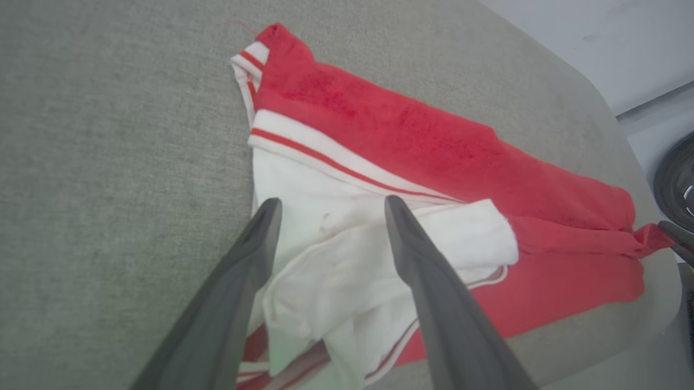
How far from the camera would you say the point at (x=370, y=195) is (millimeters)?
153 millimeters

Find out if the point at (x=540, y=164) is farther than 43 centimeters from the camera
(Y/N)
N

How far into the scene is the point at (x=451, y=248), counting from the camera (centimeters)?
15.1 centimeters

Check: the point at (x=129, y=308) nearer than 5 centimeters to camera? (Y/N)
N

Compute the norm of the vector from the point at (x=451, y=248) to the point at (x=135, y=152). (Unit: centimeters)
16.5 centimeters

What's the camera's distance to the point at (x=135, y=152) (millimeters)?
115 millimeters

